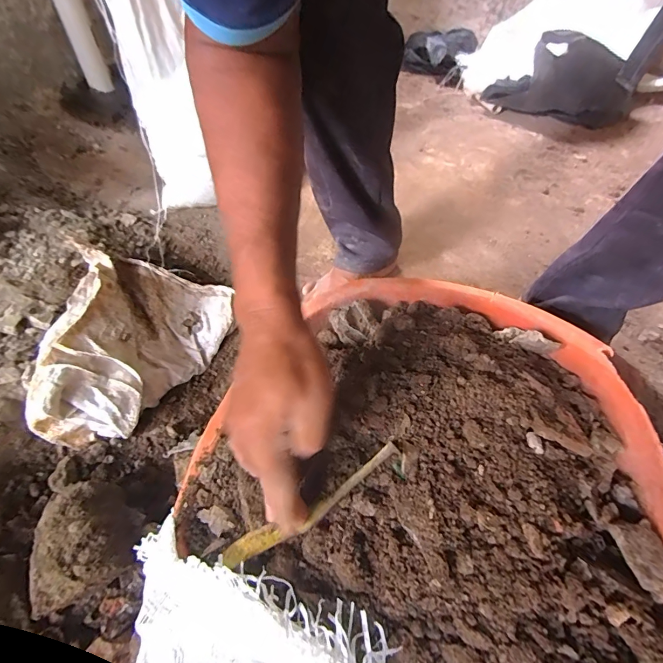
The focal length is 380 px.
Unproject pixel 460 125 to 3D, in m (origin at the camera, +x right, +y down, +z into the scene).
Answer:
(0.348, -0.554, 1.031)

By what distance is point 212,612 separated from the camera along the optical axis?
0.898 ft

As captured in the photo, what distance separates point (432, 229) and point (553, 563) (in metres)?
0.640

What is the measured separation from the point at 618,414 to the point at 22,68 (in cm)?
133.8

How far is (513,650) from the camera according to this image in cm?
24.0

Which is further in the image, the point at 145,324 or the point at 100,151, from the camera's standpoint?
the point at 100,151

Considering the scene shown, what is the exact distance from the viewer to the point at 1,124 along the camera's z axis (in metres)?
0.892

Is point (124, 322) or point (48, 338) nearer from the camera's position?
point (48, 338)

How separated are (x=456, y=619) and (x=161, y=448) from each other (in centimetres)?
37.6

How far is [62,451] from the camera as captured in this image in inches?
17.91

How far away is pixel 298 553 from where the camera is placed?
29.2 centimetres

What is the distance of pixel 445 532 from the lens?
26.5cm

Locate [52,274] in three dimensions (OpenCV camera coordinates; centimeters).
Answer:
(-42.4, -8.7, 58.1)

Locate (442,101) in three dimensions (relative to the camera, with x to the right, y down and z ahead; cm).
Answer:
(32.6, -67.7, 112.4)

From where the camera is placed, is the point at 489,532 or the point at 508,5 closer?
the point at 489,532

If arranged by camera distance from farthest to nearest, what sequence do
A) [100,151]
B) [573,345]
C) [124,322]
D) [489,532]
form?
1. [100,151]
2. [124,322]
3. [573,345]
4. [489,532]

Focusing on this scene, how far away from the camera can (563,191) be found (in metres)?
0.874

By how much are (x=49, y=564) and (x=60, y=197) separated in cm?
74.6

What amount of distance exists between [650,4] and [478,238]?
852 millimetres

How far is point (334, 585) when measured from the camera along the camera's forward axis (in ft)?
0.906

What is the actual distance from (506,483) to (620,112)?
1174 millimetres

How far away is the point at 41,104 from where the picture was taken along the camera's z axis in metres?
0.945

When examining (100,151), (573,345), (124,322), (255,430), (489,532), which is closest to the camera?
(255,430)
